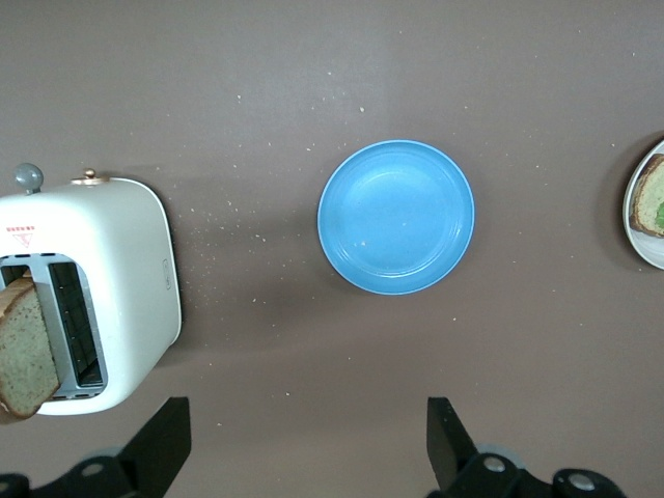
Q1. What depth would a depth sensor at the camera report for the spot at pixel column 467, row 315?
(A) 107.6 cm
(B) 57.3 cm
A1. (B) 57.3 cm

Q2. Find the depth of the spot at pixel column 90, row 228.
(A) 19.8 cm
(B) 35.8 cm
A2. (B) 35.8 cm

Q3. By what amount is the spot at pixel column 410, row 395 deeper than the spot at pixel column 36, row 393?
(A) 16.2 cm
(B) 24.3 cm
(C) 54.7 cm
(D) 36.5 cm
A3. (B) 24.3 cm

Q4. The spot at pixel column 114, row 203 is how far from the spot at pixel column 410, row 395?
(A) 33.3 cm
(B) 23.5 cm
(C) 47.1 cm
(D) 16.6 cm
A4. (C) 47.1 cm

Q5. What's the distance to the spot at pixel column 114, row 203 from the camera position?
(A) 12.6 cm
(B) 22.5 cm
(C) 7.0 cm
(D) 40.3 cm
A5. (D) 40.3 cm

Q6. Which of the spot at pixel column 86, row 366 and the spot at pixel column 367, row 468 is at the greater distance from the camera?
(A) the spot at pixel column 367, row 468
(B) the spot at pixel column 86, row 366
A6. (A) the spot at pixel column 367, row 468

Q7. What's the spatial distance between the spot at pixel column 90, row 228 and the spot at pixel column 36, row 393?
(A) 10.7 cm
(B) 7.3 cm
(C) 5.0 cm
(D) 15.7 cm
A7. (D) 15.7 cm

